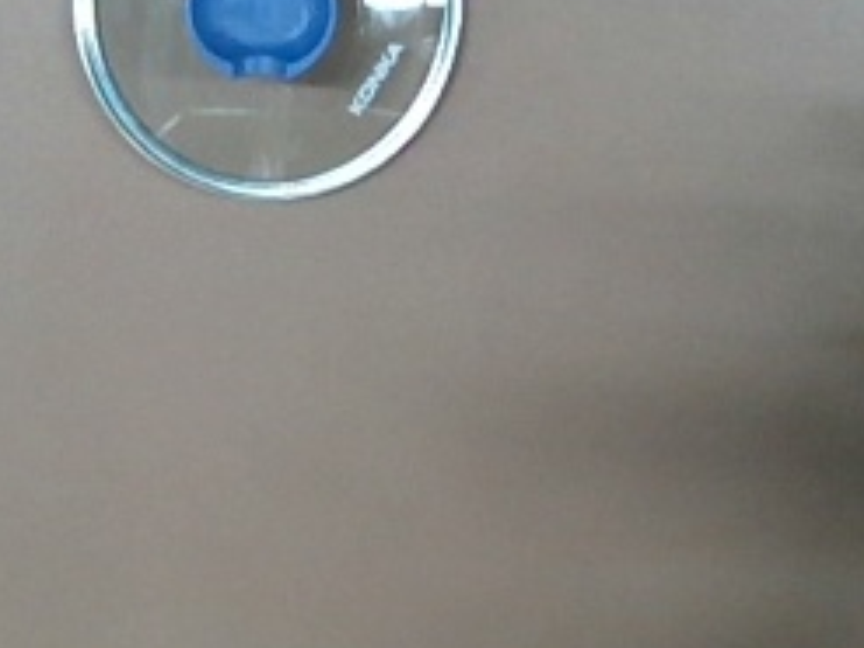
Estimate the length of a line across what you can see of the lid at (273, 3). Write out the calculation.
Real size: about 17.3 cm
Edge pixels: (75, 3), (459, 3)
Size in pixels = 459 - 75 = 384 px
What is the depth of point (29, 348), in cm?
64.4
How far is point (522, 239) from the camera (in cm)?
62.7
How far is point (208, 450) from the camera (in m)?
0.651
